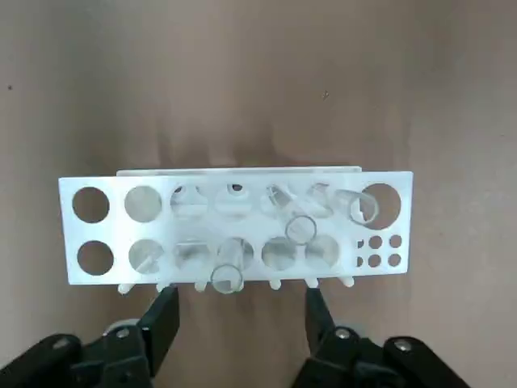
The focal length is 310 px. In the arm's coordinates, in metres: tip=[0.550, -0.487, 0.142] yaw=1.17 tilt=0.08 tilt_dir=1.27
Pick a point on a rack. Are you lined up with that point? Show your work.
Rack: at (233, 227)
Where the gripper would land: (243, 277)
Error right in the picture ≈ -0.005 m
Error up in the picture ≈ 0.028 m
Picture right, in the arm's axes = (cos(yaw), sin(yaw)) = (cos(1.17), sin(1.17)) = (0.390, 0.921)
Picture up, in the arm's axes = (-sin(yaw), cos(yaw)) = (-0.921, 0.390)
Move = error right × picture right + error up × picture up = -0.005 × (0.390, 0.921) + 0.028 × (-0.921, 0.390) = (-0.028, 0.006) m
Goal = tip + move = (0.550, -0.487) + (-0.028, 0.006) = (0.522, -0.481) m
Distance to move = √((-0.028)² + 0.006²) = 0.029 m
Lined up (within 0.02 m)? 0.029 ≥ 0.02, so no
